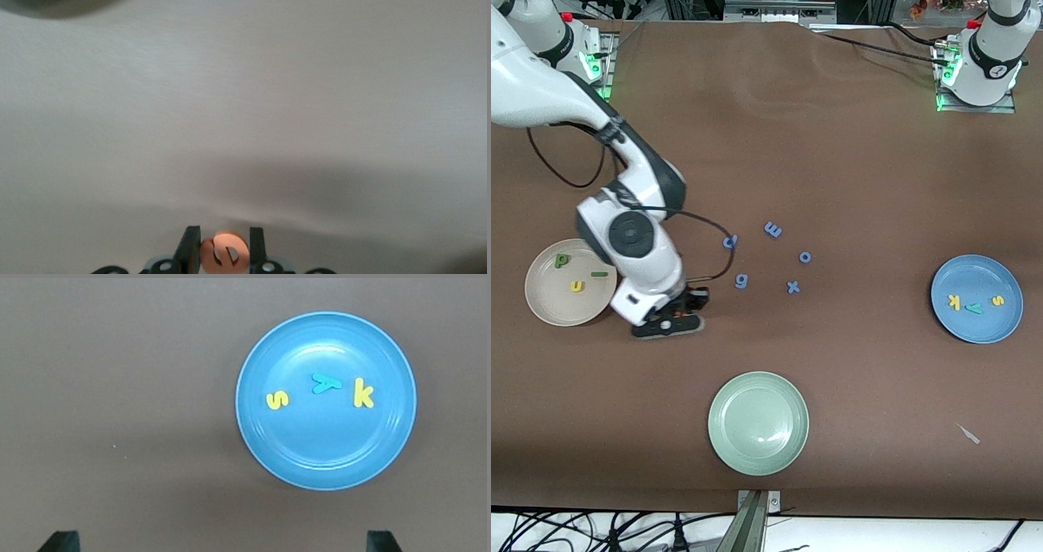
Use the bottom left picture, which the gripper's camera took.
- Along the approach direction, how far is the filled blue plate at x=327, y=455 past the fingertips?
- about 14.9in
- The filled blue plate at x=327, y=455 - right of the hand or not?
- yes
